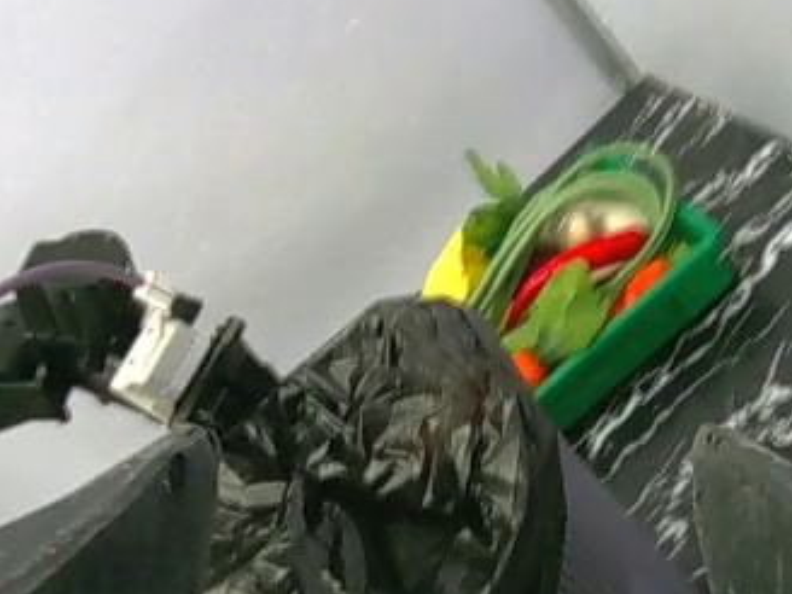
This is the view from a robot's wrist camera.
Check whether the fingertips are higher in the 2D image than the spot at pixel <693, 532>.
Yes.
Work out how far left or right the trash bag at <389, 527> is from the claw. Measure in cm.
With respect to the gripper tips, the lateral displacement of the trash bag at <389, 527> is 3.7 cm left.
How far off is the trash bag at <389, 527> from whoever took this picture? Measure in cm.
The distance from the camera to the trash bag at <389, 527> is 45.7 cm.
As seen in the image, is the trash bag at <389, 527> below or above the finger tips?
In the image, the trash bag at <389, 527> is below the finger tips.
